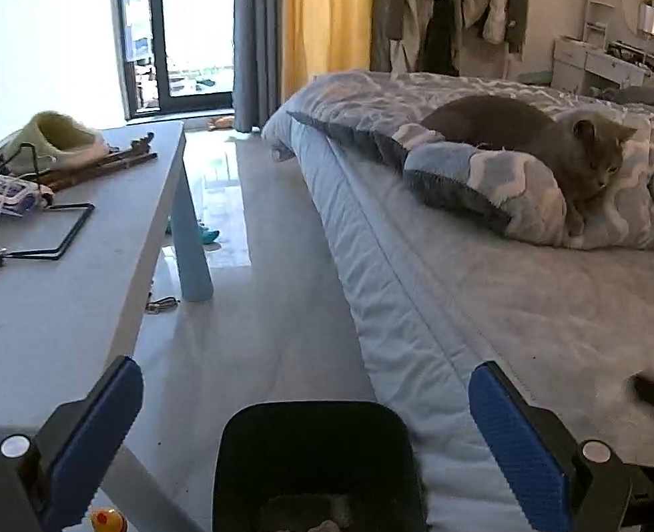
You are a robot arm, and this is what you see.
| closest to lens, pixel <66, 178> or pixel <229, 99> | Pixel <66, 178> |
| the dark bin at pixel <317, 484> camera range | 60.3 centimetres |
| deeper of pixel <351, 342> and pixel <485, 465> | Pixel <351, 342> |
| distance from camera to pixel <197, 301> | 102.2 centimetres |
